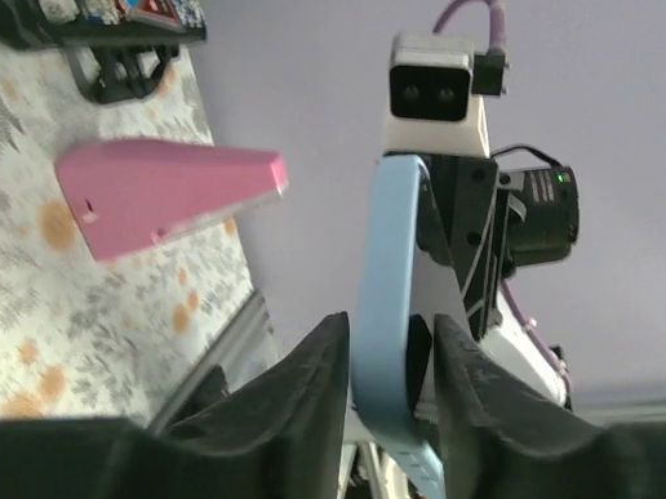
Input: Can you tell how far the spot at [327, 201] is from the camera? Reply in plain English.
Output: The spot at [327, 201] is at a depth of 903 millimeters.
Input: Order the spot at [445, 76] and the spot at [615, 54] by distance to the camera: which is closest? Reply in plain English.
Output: Of the spot at [445, 76] and the spot at [615, 54], the camera is closer to the spot at [445, 76].
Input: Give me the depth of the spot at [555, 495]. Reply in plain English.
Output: In this image, the depth of the spot at [555, 495] is roughly 43 millimeters.
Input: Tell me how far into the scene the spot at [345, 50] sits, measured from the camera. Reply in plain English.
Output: The depth of the spot at [345, 50] is 814 millimeters.
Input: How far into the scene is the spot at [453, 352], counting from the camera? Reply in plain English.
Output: The z-distance from the camera to the spot at [453, 352] is 109 millimeters.
